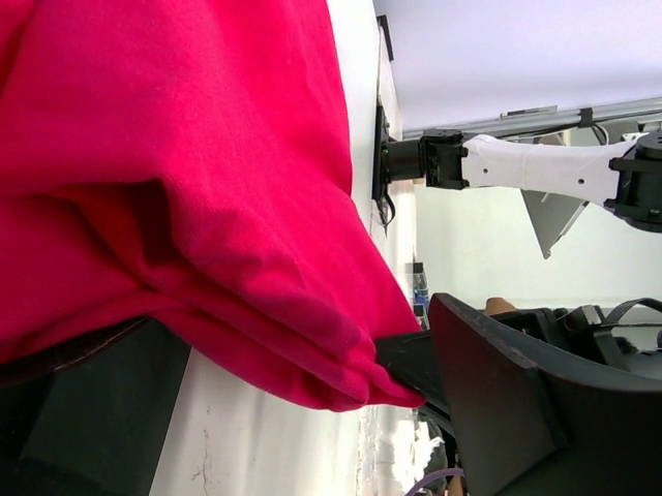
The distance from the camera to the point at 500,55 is 80.0 cm.
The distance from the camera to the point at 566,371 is 7.4 cm.
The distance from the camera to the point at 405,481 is 67.9 cm.
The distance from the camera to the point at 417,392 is 18.4 cm.
